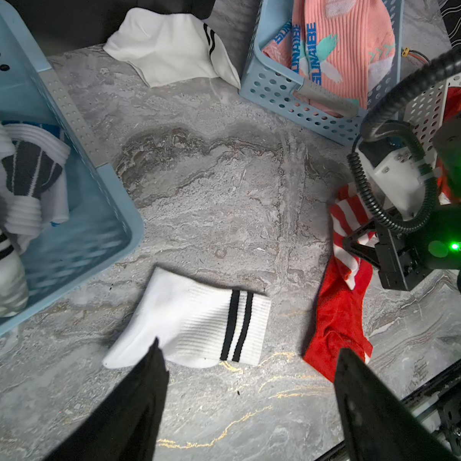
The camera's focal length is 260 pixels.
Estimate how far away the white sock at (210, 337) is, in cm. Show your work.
True size ≈ 14.2 cm
Opposite edges: (132, 317), (261, 351)
Apparent size = √((261 - 132)² + (351 - 317)²) = 133 px
Depth = focal length × true size / apparent size = 260 × 14.2 / 133 = 27.8 cm
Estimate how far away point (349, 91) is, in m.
0.356
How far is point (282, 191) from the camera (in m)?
0.354
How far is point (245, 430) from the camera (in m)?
0.283
